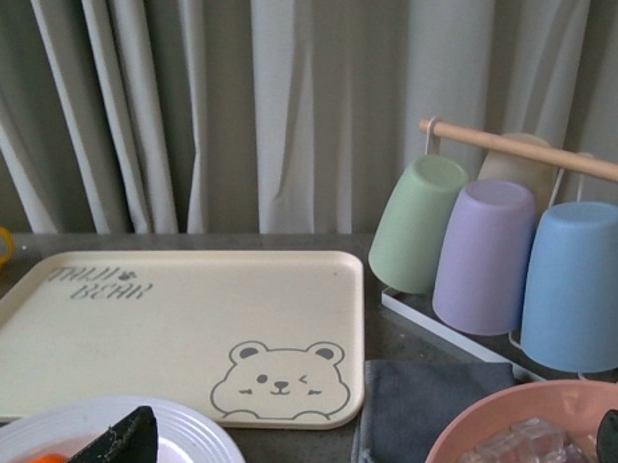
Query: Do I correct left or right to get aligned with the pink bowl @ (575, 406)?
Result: My answer: right.
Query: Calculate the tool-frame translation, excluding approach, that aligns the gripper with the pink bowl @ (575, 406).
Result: It's 0.131 m right and 0.133 m down in the gripper's frame.
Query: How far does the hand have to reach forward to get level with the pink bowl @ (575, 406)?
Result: 0.159 m more.
